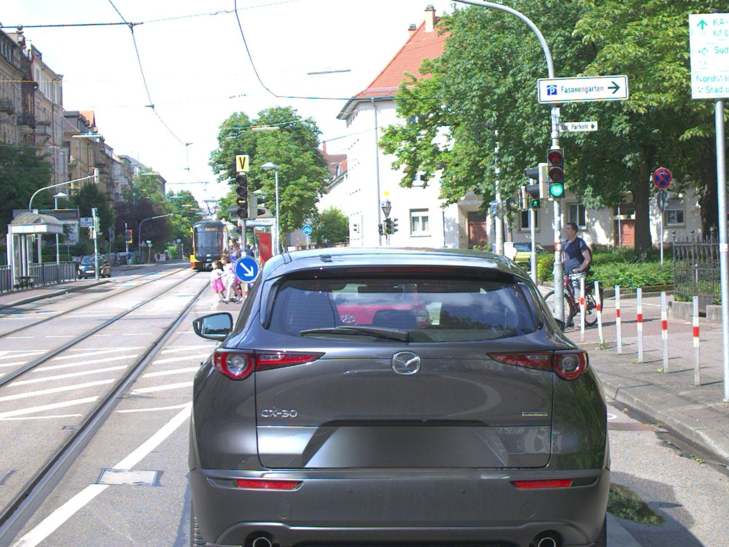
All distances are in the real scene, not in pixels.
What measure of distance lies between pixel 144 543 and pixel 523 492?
2818mm

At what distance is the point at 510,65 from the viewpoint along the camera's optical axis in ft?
155

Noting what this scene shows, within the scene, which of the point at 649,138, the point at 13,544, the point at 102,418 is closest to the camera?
the point at 13,544

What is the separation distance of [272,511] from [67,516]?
3.07 meters

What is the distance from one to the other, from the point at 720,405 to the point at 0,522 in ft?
24.9

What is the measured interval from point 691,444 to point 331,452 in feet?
25.0

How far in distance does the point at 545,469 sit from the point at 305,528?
3.16 ft

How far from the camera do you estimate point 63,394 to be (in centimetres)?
1641

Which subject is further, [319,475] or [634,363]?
[634,363]

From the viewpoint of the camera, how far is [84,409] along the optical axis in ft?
48.6

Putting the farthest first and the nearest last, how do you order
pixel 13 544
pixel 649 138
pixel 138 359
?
pixel 649 138, pixel 138 359, pixel 13 544

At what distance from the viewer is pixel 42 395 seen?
16299mm

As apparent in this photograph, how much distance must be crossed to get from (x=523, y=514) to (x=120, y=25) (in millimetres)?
24069

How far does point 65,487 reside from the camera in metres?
9.94

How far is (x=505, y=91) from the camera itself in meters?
46.2

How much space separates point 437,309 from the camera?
8.35 m

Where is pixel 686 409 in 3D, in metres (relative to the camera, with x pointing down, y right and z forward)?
(1.24, 2.97, 14.40)

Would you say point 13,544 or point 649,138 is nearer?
point 13,544

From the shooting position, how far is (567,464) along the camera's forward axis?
20.2 ft

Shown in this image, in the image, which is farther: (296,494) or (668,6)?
(668,6)

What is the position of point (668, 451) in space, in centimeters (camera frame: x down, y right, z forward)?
(139, 240, 1233)

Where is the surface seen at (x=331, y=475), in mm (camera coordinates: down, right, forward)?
(785, -131, 6119)

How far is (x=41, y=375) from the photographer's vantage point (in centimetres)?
1903
